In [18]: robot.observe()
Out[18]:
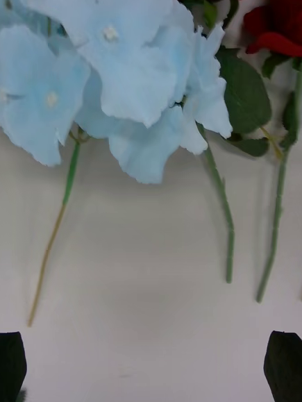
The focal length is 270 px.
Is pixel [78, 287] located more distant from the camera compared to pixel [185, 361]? No
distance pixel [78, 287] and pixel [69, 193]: Roughly 3.5 inches
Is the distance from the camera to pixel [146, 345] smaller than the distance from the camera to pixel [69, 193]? No
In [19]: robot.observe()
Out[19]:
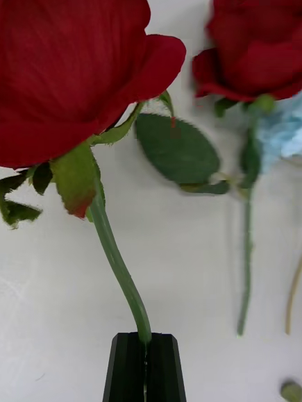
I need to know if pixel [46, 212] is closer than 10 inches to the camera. Yes
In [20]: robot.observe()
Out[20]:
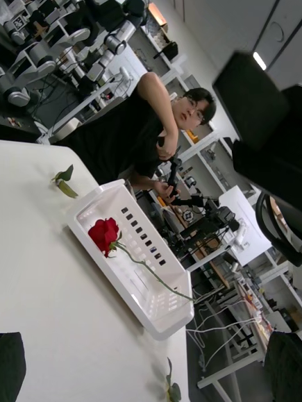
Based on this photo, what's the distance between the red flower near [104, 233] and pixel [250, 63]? Roughly 19.8 inches
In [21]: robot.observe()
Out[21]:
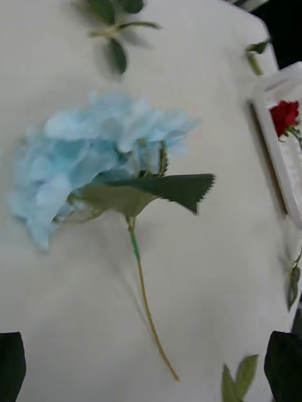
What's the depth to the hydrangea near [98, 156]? Roughly 6.9 inches
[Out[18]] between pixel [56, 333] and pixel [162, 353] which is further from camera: Pixel [162, 353]
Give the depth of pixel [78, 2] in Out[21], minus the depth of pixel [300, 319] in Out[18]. -1.9 inches
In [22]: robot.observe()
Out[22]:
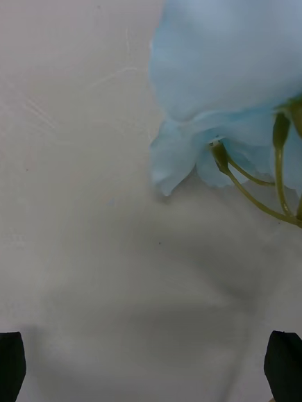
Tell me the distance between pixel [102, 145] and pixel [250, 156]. Roughly 2.2 inches
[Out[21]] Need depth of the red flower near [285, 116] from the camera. Roughly 23.6 inches
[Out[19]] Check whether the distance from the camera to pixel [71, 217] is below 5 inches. No
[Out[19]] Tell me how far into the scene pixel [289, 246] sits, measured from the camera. Roughly 11.4 inches
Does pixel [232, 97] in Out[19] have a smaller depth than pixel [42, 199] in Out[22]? No
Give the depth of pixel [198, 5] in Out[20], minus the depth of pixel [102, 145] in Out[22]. 177.0 inches
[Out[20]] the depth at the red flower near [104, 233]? Roughly 23.4 inches
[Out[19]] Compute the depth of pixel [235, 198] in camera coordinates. Roughly 10.0 inches
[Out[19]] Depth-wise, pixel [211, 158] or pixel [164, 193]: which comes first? Pixel [211, 158]
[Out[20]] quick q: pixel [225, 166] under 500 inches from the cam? Yes
